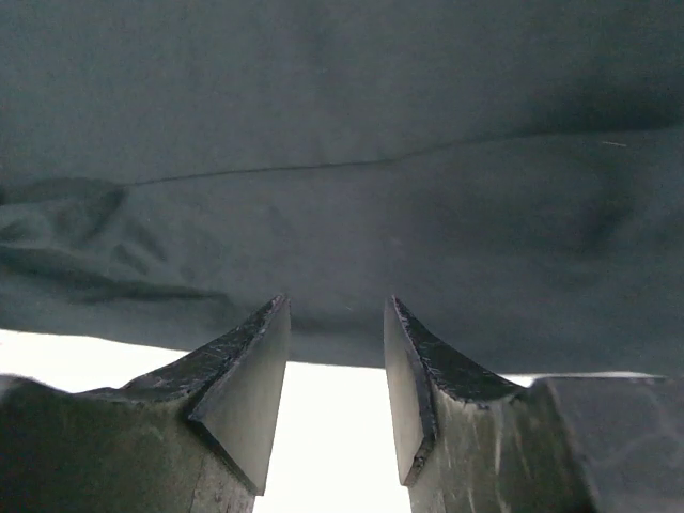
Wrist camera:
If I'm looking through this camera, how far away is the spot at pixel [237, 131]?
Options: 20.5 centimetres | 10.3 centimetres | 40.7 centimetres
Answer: 20.5 centimetres
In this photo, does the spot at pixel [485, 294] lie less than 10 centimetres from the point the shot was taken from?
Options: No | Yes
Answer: No
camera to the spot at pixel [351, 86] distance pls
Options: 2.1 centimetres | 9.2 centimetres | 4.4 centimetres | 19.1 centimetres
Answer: 19.1 centimetres
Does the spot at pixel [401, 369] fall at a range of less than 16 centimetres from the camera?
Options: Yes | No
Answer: Yes
